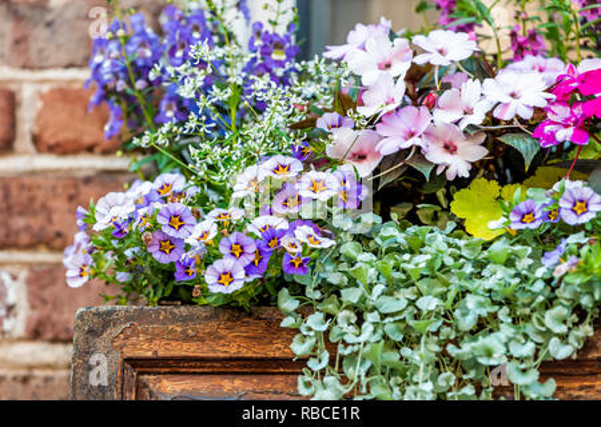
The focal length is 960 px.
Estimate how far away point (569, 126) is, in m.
0.845
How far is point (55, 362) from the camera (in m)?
1.105
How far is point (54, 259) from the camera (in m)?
1.110
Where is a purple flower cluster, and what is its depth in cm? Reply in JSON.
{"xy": [271, 56], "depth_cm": 102.7}
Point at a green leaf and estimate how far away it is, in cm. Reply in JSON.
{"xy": [522, 146], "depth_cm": 85.4}
